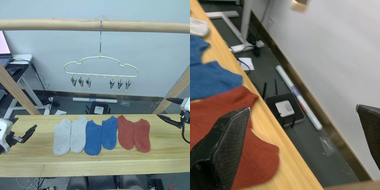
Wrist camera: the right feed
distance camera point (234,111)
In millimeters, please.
~90 millimeters

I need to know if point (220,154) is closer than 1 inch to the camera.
no

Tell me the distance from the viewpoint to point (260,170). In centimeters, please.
~23 centimeters

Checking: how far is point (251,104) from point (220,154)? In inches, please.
~9 inches

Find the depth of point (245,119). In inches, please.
~4 inches

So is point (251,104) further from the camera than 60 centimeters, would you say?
no

